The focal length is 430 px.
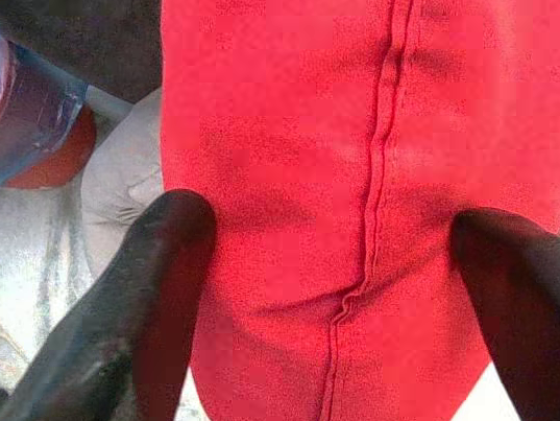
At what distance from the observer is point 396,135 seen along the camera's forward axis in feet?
0.253

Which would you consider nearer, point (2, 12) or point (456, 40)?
point (456, 40)

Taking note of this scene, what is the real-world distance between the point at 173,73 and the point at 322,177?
3.9cm

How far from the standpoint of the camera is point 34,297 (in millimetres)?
723

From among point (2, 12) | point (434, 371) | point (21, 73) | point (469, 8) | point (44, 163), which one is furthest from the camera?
point (44, 163)

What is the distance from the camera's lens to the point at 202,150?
92mm

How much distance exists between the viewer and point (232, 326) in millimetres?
103

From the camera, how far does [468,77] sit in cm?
7.7

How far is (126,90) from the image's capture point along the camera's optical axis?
1.686 feet

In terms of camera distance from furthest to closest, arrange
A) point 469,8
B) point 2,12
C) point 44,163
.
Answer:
point 44,163 → point 2,12 → point 469,8

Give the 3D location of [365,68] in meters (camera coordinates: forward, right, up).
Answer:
(0.075, 0.015, 0.026)

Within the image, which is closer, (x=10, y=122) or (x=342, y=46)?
(x=342, y=46)

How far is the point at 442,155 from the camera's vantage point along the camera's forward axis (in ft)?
0.264

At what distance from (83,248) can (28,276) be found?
0.385 ft

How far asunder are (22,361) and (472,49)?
2.730 feet

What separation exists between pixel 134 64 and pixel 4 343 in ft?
1.754

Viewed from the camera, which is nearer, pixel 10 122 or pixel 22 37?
pixel 22 37

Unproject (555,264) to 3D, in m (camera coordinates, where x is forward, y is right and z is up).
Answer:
(0.067, 0.045, -0.009)

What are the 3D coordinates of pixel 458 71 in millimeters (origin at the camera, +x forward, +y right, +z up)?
(76, 33, 26)

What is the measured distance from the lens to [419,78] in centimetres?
7.5

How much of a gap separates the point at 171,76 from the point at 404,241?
6.1 centimetres

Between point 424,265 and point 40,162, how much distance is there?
647mm

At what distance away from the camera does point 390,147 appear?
0.078 meters
